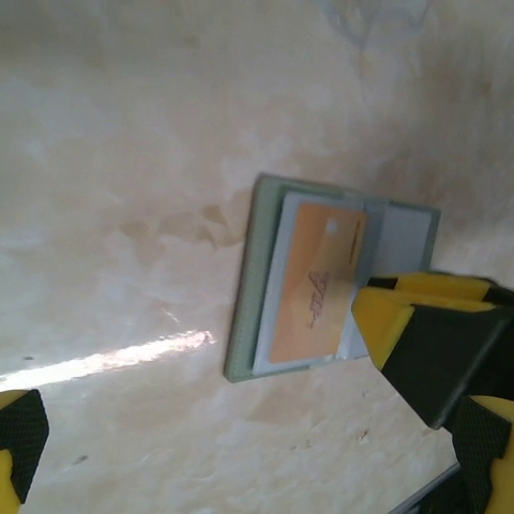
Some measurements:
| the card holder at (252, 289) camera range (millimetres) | 204 |
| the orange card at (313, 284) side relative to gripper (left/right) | right |
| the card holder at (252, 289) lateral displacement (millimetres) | right 1 |
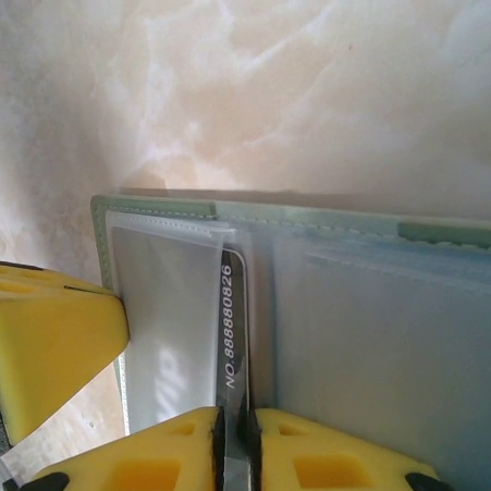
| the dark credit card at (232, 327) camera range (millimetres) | 92 |
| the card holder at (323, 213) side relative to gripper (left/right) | right |
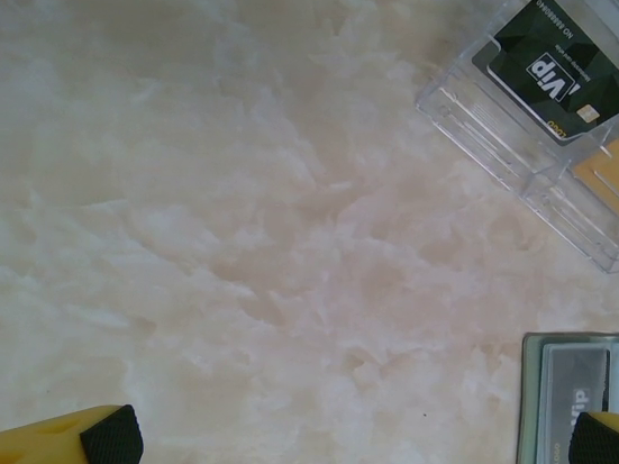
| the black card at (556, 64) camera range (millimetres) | 253 |
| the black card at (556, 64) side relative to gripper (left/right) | right |
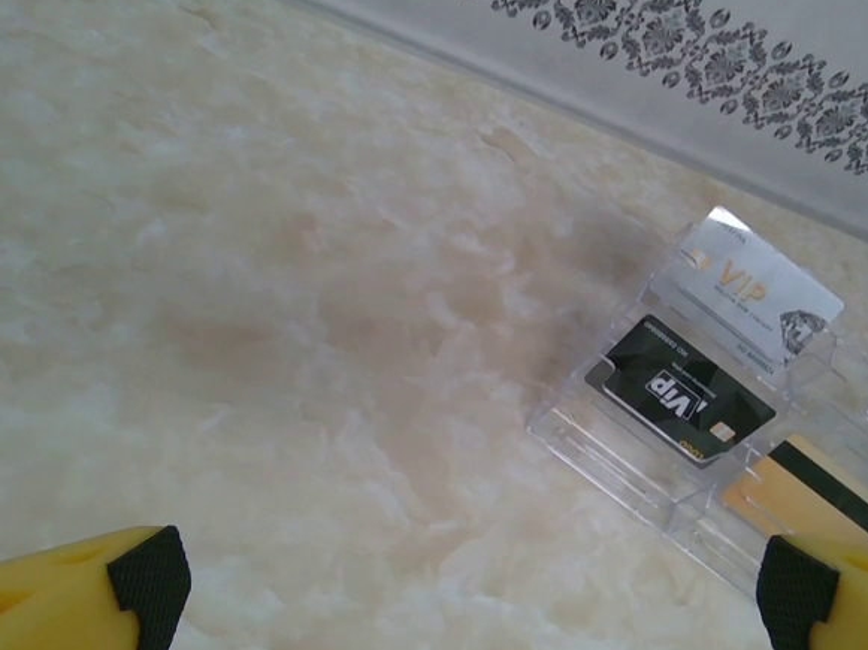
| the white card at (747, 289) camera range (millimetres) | 309 |
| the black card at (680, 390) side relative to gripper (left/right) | right |
